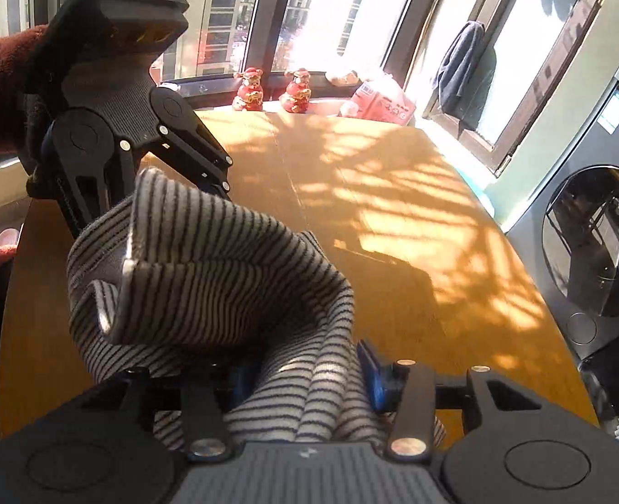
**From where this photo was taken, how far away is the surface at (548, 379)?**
0.273 metres

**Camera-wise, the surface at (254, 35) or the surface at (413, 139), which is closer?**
The surface at (413, 139)

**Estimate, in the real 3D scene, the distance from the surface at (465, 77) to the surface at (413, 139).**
0.924 metres

